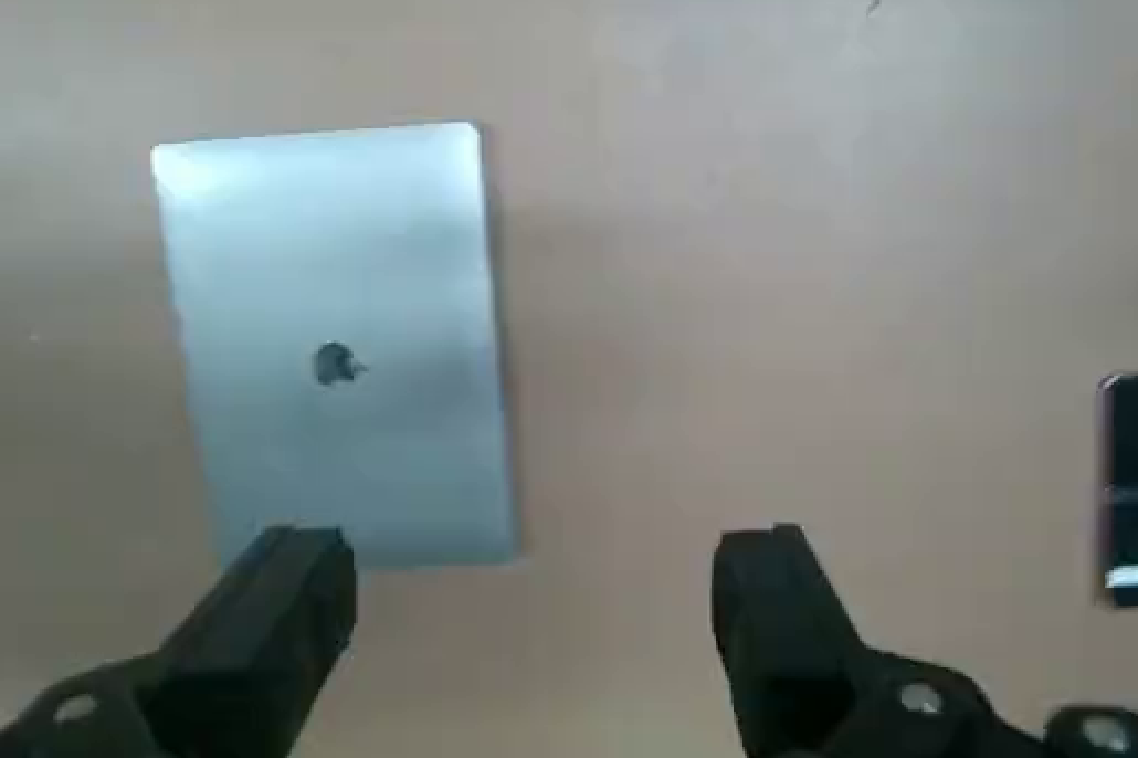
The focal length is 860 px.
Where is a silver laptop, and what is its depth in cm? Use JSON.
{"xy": [325, 253], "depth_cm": 56.0}
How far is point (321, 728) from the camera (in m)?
0.627
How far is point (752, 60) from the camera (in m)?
0.539
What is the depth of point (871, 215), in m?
0.555
